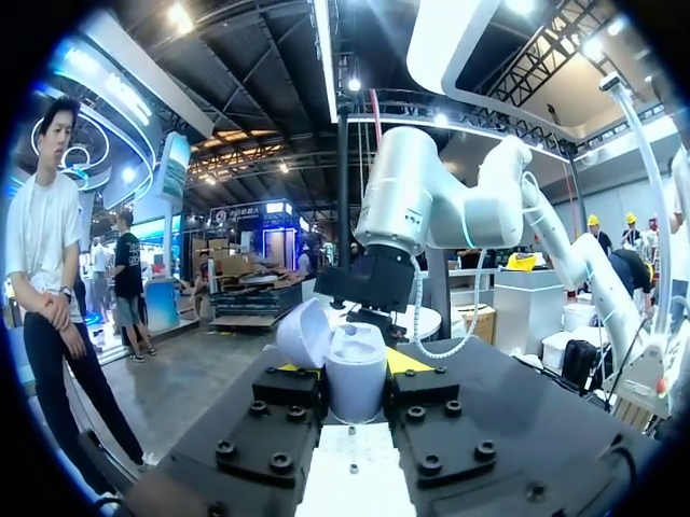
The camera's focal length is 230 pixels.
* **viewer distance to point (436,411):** 6.6 centimetres
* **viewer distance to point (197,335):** 244.9 centimetres
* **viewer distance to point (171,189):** 226.1 centimetres
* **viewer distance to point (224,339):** 241.5 centimetres
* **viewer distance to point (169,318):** 222.6 centimetres
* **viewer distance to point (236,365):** 174.4 centimetres
